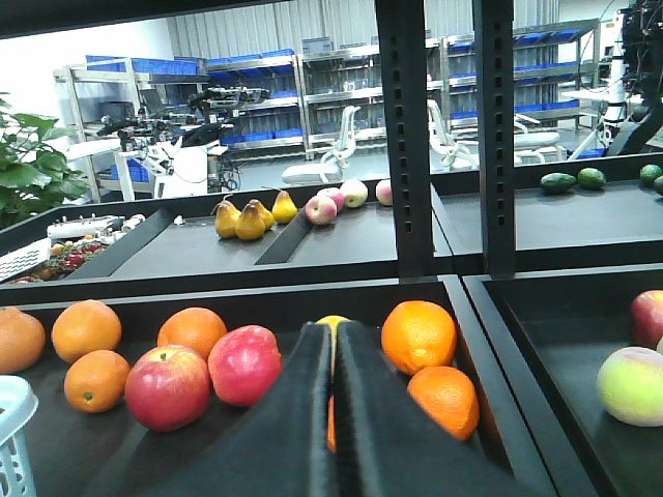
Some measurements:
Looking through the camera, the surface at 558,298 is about 74 centimeters away.
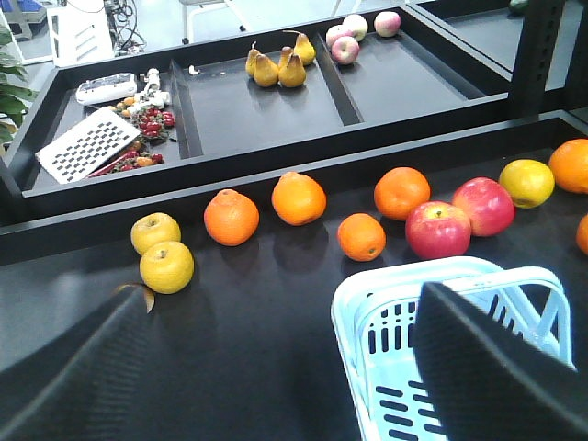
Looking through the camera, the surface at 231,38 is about 141 centimeters away.
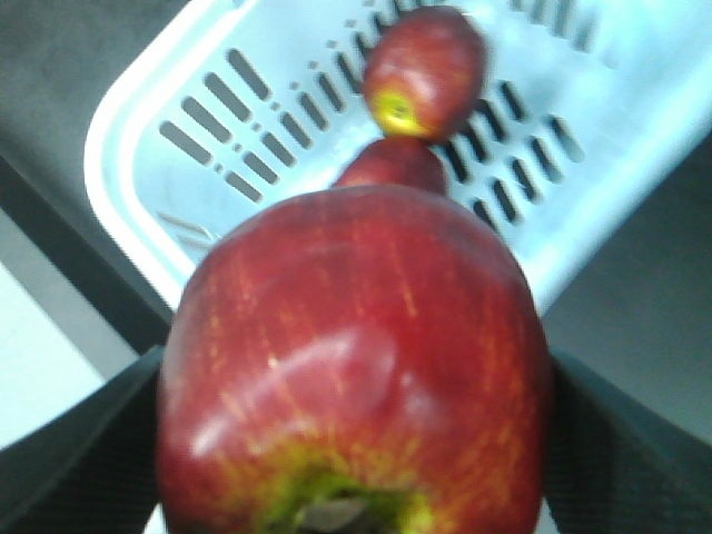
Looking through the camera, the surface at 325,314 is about 9 centimeters away.
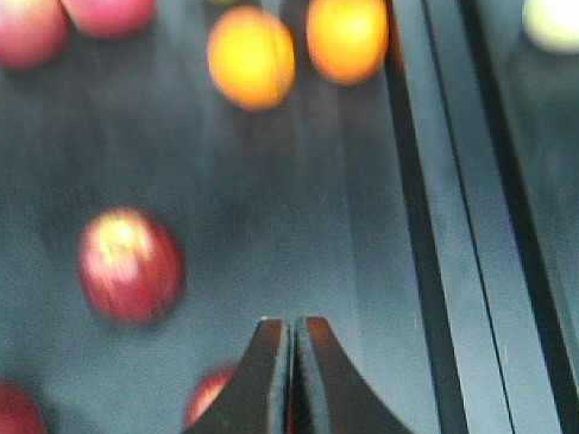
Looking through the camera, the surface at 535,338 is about 37 centimeters away.
